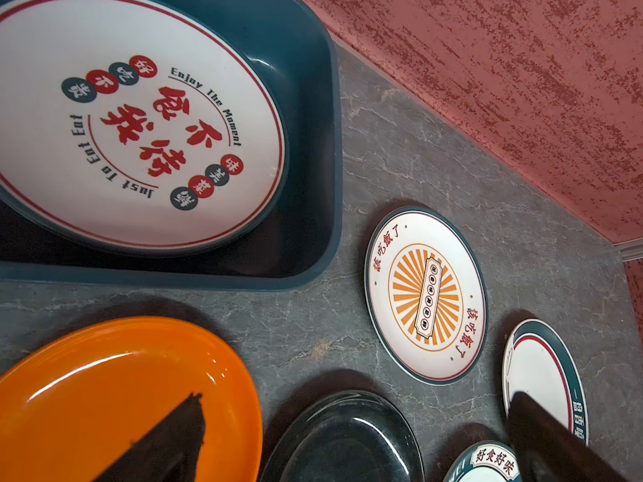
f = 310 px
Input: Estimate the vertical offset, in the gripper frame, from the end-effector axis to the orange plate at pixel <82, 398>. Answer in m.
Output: down by 0.067 m
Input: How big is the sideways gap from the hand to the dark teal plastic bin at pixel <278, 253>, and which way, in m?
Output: left by 0.064 m
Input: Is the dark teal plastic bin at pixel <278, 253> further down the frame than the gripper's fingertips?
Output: no
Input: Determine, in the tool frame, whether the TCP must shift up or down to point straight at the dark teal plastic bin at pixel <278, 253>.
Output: down
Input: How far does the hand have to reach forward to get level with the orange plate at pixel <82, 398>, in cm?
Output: ~5.8 cm
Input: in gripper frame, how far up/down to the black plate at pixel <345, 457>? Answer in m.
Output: down by 0.174 m
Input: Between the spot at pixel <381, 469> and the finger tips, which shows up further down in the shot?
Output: the spot at pixel <381, 469>
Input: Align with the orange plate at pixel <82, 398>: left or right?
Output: left
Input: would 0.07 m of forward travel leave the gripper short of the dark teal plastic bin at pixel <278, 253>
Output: yes
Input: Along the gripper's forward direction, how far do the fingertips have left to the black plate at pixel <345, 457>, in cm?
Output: ~8.6 cm
